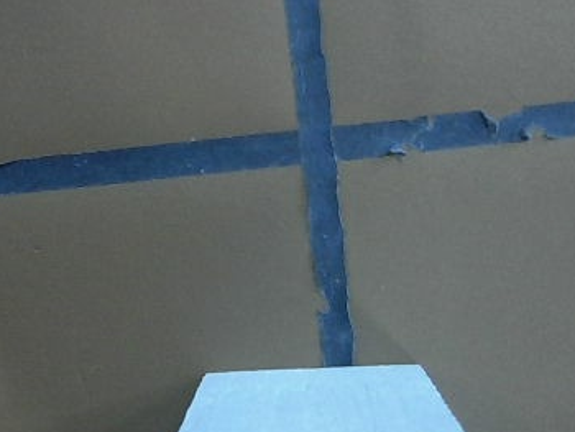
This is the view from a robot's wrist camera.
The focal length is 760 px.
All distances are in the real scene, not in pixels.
distance from pixel <446, 156> to pixel <151, 219> = 3.4in
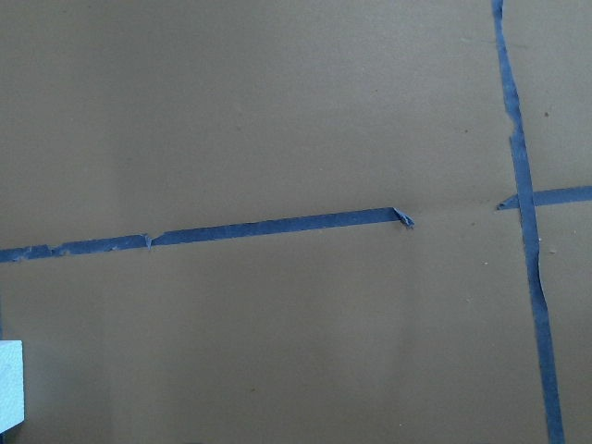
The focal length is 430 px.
distance from pixel <187, 314> to pixel <138, 239> = 2.6in
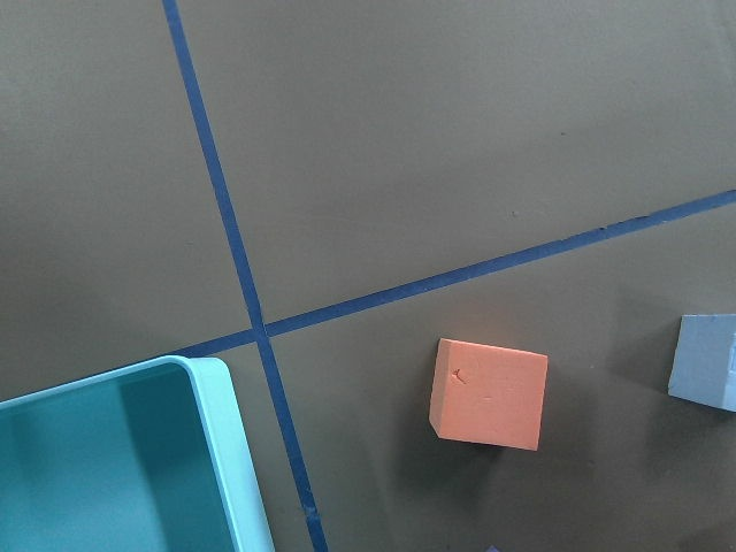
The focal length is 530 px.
distance from pixel <388, 107> to pixel <442, 294> = 5.8in
